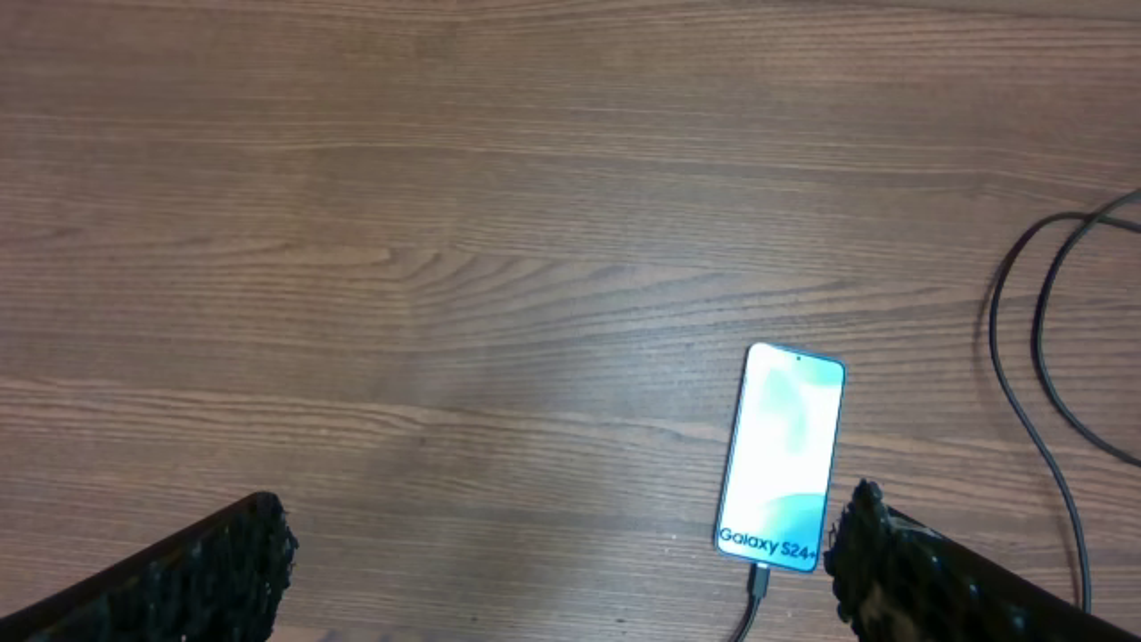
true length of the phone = 16 centimeters.
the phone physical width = 7 centimeters.
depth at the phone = 43 centimeters.
